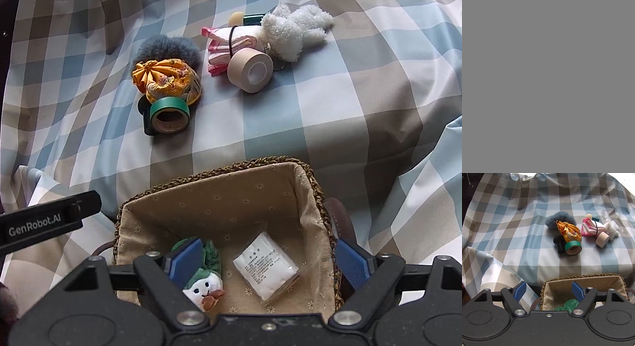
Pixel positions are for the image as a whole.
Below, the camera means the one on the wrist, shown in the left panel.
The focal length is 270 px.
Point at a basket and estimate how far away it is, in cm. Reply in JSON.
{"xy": [224, 203], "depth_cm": 29.3}
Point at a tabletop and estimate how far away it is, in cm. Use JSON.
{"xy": [335, 112], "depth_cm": 26.1}
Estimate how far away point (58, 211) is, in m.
0.11
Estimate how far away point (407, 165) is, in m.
0.27
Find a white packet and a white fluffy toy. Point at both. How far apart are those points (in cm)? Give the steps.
White packet: at (265, 269), depth ≈ 27.1 cm
White fluffy toy: at (292, 28), depth ≈ 27.9 cm
Offset across the image ≈ 27.3 cm
Depth offset = 27.9 - 27.1 = 0.8 cm
Total distance = sqrt(offset across the image^2 + depth offset^2) = sqrt(27.3^2 + 0.8^2) = 27.3 cm
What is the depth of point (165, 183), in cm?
29.4
